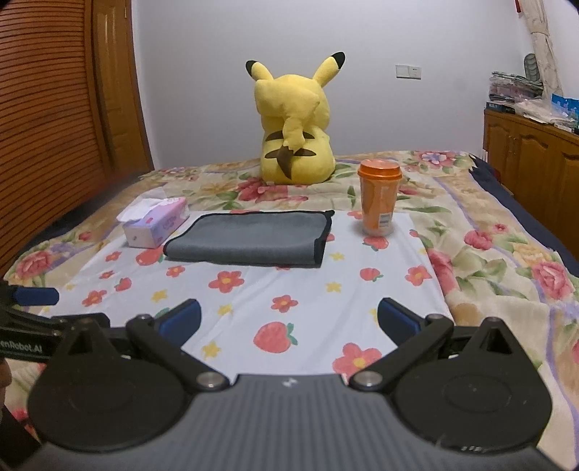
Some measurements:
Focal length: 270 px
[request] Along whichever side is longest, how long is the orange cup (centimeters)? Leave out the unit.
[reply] 14
